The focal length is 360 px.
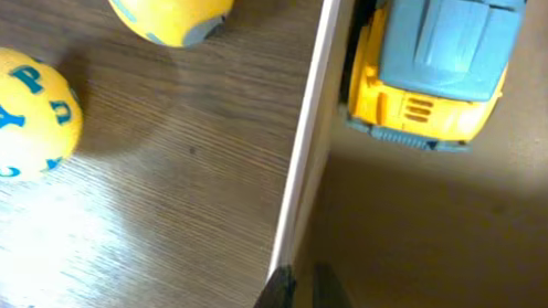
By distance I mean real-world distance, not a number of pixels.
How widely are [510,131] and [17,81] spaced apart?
0.778 feet

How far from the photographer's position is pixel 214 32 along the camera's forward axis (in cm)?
19.9

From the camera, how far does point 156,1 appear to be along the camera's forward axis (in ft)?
0.50

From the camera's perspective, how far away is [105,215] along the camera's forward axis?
8.97 inches

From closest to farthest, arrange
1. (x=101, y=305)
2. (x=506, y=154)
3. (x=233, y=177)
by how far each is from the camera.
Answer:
1. (x=506, y=154)
2. (x=233, y=177)
3. (x=101, y=305)

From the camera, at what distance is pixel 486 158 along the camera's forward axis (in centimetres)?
16.9

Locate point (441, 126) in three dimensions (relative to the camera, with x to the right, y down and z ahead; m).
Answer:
(0.062, -0.010, 0.130)

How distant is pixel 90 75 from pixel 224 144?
9.4 cm

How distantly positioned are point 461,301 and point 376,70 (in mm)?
134

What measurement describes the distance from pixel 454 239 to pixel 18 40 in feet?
0.92

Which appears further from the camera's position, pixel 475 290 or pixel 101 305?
pixel 101 305

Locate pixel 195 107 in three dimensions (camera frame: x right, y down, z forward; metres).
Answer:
(-0.045, -0.026, 0.206)

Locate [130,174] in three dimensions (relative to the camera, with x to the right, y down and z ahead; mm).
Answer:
(-86, 13, 221)

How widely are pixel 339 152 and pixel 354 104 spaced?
0.156 ft

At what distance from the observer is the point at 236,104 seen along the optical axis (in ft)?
0.66

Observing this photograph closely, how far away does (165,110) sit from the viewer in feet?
0.69

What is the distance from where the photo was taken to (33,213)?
24.1 cm

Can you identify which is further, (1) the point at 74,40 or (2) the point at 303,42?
(1) the point at 74,40

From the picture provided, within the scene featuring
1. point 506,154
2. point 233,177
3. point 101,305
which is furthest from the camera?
point 101,305

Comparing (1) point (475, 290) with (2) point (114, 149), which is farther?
(2) point (114, 149)

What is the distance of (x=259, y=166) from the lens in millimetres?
201

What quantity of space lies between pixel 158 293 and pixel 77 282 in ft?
0.19

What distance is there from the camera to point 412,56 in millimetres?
112
